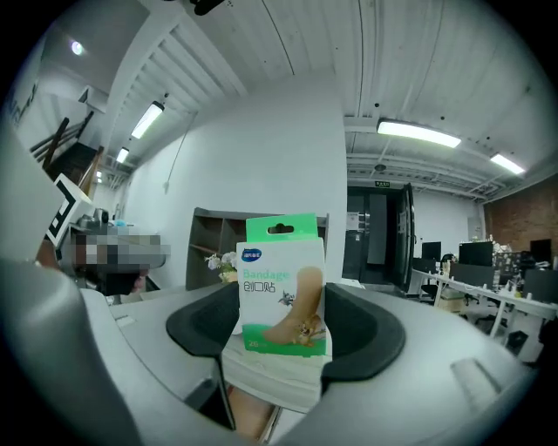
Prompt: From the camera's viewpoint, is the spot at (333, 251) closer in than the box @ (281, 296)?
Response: No

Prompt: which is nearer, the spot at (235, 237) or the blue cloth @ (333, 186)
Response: Not visible

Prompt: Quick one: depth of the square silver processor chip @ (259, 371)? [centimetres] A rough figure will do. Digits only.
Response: Square silver processor chip not found

